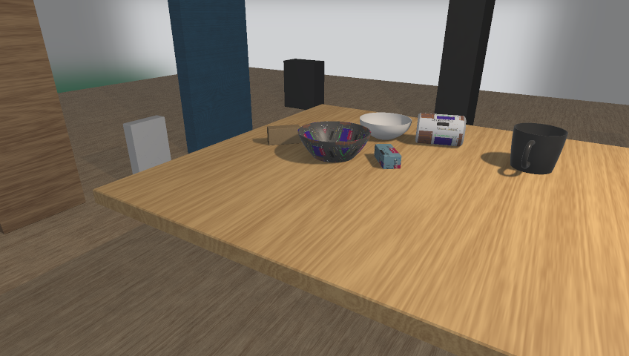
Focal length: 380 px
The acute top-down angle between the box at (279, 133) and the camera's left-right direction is 15°.
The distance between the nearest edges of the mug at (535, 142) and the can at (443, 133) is 11 centimeters.
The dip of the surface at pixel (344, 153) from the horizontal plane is 57°.
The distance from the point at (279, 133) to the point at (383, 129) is 25 centimeters.
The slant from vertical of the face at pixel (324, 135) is 33°.
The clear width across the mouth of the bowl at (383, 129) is 13 centimeters.
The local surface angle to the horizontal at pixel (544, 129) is 88°.
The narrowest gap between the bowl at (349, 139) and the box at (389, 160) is 2 centimeters.
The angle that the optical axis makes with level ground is 24°.
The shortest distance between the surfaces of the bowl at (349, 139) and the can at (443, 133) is 13 centimeters.
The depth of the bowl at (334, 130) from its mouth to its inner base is 5 centimeters.
